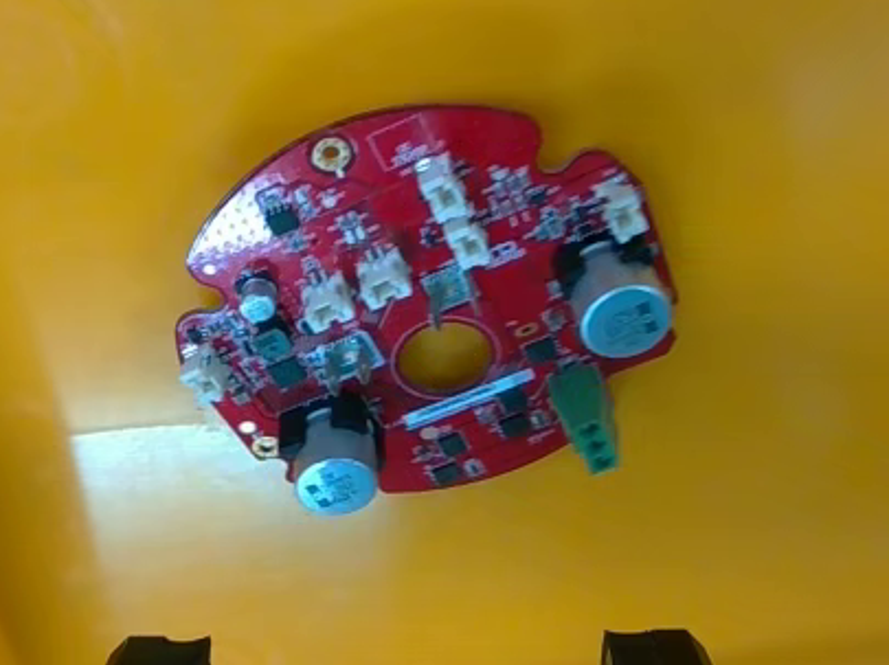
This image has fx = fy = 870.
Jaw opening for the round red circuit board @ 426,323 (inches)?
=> 3.6 inches
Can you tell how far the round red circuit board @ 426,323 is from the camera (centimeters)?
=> 16.4 centimeters
